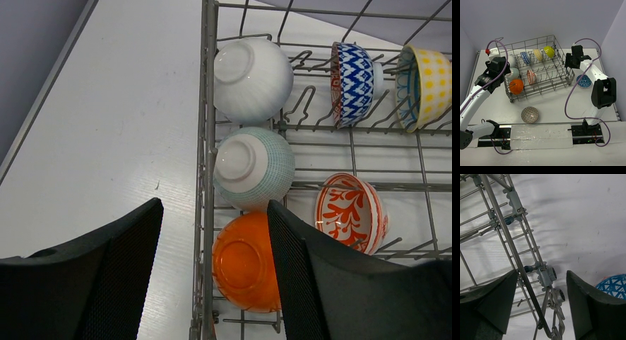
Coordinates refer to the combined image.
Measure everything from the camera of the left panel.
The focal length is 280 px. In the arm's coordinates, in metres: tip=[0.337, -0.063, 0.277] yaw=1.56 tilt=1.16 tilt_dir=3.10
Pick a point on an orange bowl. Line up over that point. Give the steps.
Orange bowl: at (244, 265)
Where the gripper would land: (205, 232)
Gap right in the picture: about 0.039 m
Gap up in the picture: about -0.040 m
Picture right, in the arm's axes = (cos(yaw), sin(yaw)) = (cos(1.56), sin(1.56)) = (0.011, 1.000)
Picture up, in the arm's axes = (-sin(yaw), cos(yaw)) = (-1.000, 0.011)
Move = gap right * picture right + gap up * picture up = 0.039 * (0.011, 1.000) + (-0.040) * (-1.000, 0.011) = (0.040, 0.039) m
Goal = tip + move = (0.337, -0.063) + (0.040, 0.039) = (0.377, -0.024) m
Length of the move = sqrt(0.040^2 + 0.039^2) = 0.056 m
Lined up to begin with (within 0.02 m)? 0.056 >= 0.02, so no
